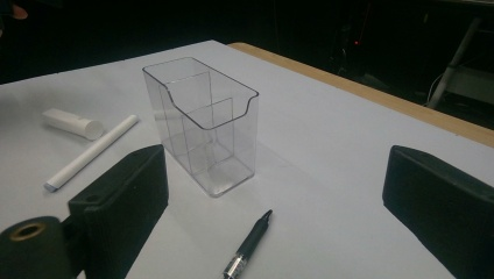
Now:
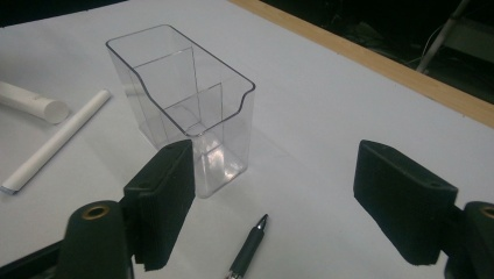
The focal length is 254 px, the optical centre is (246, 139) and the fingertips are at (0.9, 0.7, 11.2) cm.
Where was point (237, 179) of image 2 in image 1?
[244, 183]
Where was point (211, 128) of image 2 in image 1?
[223, 124]
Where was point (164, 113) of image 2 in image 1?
[185, 115]
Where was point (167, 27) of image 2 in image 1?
[190, 58]
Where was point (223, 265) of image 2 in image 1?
[231, 249]
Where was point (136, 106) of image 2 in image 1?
[162, 125]
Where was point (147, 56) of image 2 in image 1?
[174, 77]
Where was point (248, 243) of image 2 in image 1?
[254, 232]
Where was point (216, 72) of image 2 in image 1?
[227, 88]
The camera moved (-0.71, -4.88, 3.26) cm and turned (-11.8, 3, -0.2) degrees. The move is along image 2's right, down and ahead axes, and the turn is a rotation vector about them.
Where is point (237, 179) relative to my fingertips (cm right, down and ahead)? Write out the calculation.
Same point in image 1: (244, 183)
Lens distortion: small
With the camera's turn undone = (244, 183) rotated by (11.8, -3, 0.2) degrees = (231, 130)
Disparity in y = 130 − 179 = -49 px
Pixels from centre = 130 − 139 = -9 px
Depth = (focal length × move down − pixels from centre × move ahead) ÷ disparity = (254 × (-4.88) − (-9) × 3.26) ÷ (-49) = (-1239.52 − (-29.34)) ÷ (-49) = -1210.18 ÷ (-49) = 24.7 cm
Right of the camera = (x − centre x) × depth ÷ focal length = (237 − 246) × 24.7 ÷ 254 = -0.9 cm
Down from the camera = (y − centre y) × depth ÷ focal length = (179 − 139) × 24.7 ÷ 254 = 3.9 cm
Offset = (right, down, depth) − fingertips = (-0.9, 3.9, 24.7) − (0.9, 0.7, 11.2) = (-1.8, 3.2, 13.5) cm
Would closing now pinch that exact spot? no
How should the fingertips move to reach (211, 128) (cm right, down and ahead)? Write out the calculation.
Same point in image 1: (223, 124)
Lens distortion: small
With the camera's turn undone = (223, 124) rotated by (11.8, -3, 0.2) degrees = (209, 70)
Disparity in y = 70 − 128 = -58 px
Pixels from centre = 70 − 139 = -69 px
Depth = (focal length × move down − pixels from centre × move ahead) ÷ disparity = (254 × (-4.88) − (-69) × 3.26) ÷ (-58) = (-1239.52 − (-224.94)) ÷ (-58) = -1014.58 ÷ (-58) = 17.5 cm
Right of the camera = (x − centre x) × depth ÷ focal length = (211 − 246) × 17.5 ÷ 254 = -2.4 cm
Down from the camera = (y − centre y) × depth ÷ focal length = (128 − 139) × 17.5 ÷ 254 = -0.8 cm
Offset = (right, down, depth) − fingertips = (-2.4, -0.8, 17.5) − (0.9, 0.7, 11.2) = (-3.3, -1.5, 6.3) cm
Would closing now pinch that exact spot? no
